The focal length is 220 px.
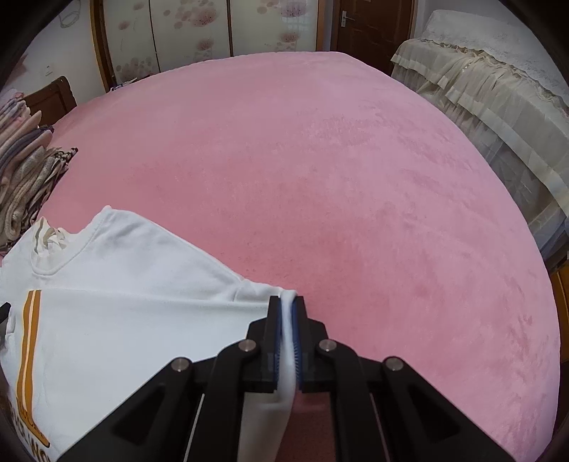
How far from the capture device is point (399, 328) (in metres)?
0.106

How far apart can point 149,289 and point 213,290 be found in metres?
0.047

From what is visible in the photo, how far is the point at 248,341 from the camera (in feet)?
0.259

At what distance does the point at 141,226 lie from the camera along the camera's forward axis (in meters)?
0.144

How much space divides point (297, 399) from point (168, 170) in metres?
0.230

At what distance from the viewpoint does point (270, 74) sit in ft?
1.413

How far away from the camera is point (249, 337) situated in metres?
0.085

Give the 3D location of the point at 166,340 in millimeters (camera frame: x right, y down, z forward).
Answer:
(-68, 54, 102)

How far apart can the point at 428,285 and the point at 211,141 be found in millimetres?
253

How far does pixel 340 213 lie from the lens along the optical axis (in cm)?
15.2

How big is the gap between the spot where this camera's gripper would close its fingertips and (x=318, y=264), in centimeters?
3.1

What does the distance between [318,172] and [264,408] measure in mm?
176

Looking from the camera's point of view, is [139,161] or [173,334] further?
[139,161]

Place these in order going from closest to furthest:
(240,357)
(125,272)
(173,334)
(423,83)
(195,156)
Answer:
1. (240,357)
2. (173,334)
3. (125,272)
4. (195,156)
5. (423,83)

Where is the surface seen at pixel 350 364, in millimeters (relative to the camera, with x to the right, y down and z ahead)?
(23, 42, 66)

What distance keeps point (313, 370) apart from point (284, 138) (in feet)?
0.714

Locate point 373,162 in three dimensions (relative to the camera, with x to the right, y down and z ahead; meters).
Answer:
(0.085, -0.081, 0.189)

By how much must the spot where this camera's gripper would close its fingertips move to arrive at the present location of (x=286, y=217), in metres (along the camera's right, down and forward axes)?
(-0.001, -0.056, 0.022)

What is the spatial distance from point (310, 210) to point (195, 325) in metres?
0.108

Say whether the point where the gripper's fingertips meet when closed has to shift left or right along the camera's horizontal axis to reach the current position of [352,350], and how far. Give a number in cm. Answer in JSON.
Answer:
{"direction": "right", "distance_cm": 2.4}

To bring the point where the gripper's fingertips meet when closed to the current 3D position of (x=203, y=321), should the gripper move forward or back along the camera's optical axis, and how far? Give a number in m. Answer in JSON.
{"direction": "back", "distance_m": 0.021}

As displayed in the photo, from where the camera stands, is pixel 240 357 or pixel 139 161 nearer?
pixel 240 357

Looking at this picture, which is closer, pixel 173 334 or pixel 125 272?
pixel 173 334

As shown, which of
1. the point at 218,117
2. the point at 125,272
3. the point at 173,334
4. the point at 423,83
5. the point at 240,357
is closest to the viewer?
the point at 240,357

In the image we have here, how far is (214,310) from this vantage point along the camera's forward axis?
0.111 m

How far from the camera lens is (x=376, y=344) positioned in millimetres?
102

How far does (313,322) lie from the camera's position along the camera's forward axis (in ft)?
0.312
